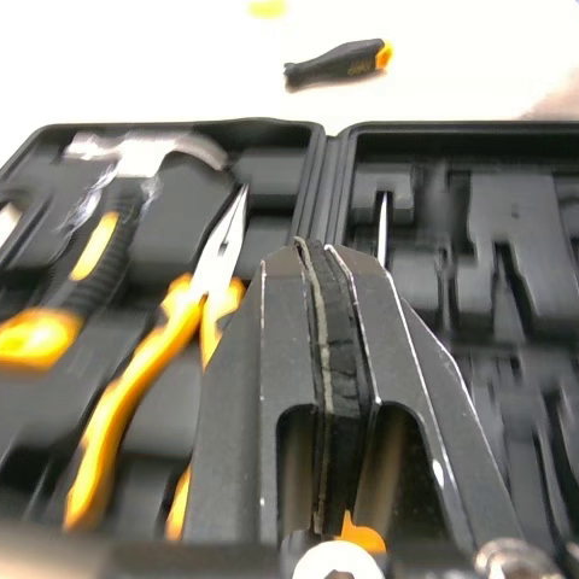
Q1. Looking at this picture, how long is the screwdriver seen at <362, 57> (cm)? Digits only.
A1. 8.2

